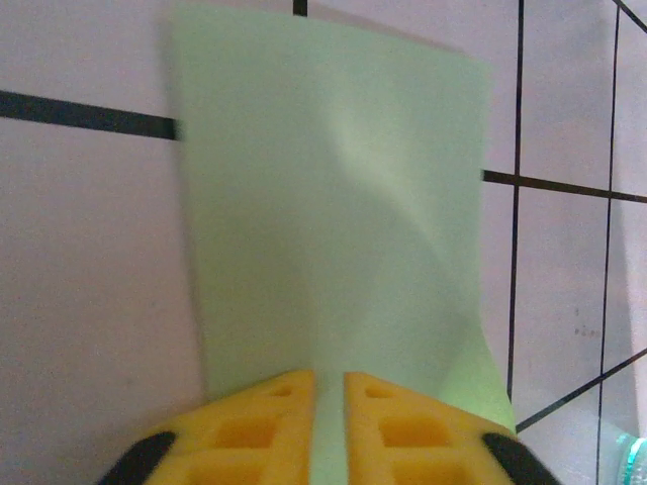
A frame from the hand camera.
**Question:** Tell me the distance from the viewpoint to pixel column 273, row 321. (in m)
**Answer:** The depth is 0.089m.

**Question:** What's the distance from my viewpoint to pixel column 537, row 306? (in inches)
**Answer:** Pixel column 537, row 306 sits about 6.6in away.

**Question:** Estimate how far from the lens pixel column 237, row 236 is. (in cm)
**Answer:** Maybe 8.3cm.

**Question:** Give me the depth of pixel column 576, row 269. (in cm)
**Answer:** 19.0cm.

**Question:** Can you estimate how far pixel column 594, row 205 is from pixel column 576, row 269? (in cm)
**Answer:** Somewhere around 3.7cm.

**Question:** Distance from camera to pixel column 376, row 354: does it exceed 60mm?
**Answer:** yes

